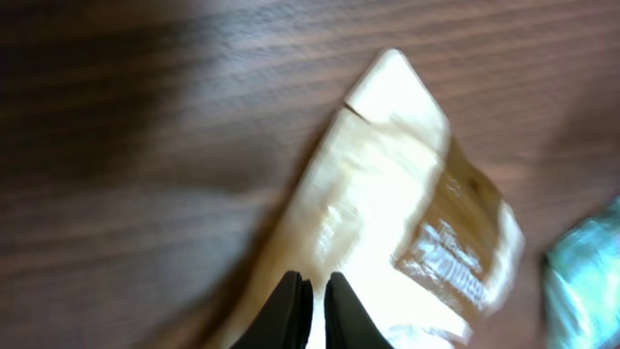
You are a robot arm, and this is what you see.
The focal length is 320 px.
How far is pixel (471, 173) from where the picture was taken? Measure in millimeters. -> 148
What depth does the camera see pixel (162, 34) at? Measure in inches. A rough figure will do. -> 3
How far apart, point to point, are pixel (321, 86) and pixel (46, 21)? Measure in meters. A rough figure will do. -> 0.07
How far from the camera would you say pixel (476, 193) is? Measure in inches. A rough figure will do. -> 6
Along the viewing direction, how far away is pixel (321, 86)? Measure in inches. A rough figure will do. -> 4
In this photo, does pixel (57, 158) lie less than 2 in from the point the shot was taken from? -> No
